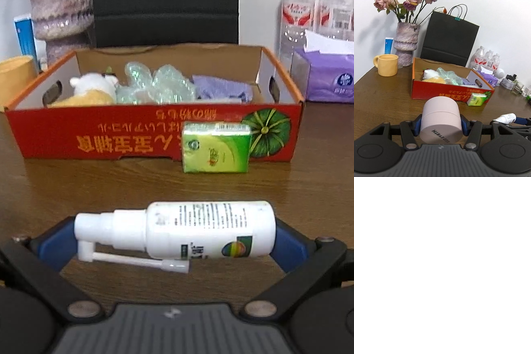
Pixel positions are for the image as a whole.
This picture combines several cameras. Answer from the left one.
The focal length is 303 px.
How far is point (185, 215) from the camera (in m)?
0.123
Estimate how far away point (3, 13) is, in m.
0.641
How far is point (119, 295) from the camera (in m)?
0.193
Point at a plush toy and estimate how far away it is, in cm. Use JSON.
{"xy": [93, 89], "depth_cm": 35.1}
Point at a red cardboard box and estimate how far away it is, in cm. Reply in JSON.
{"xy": [133, 137], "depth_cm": 31.1}
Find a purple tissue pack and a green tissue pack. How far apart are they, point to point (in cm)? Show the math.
Purple tissue pack: pixel (334, 80), depth: about 41.2 cm
Green tissue pack: pixel (216, 153), depth: about 28.7 cm
Difference across the image: about 23.7 cm
Depth difference = 41.2 - 28.7 = 12.5 cm
Total distance = sqrt(difference across the image^2 + depth difference^2) = sqrt(23.7^2 + 12.5^2) = 26.8 cm
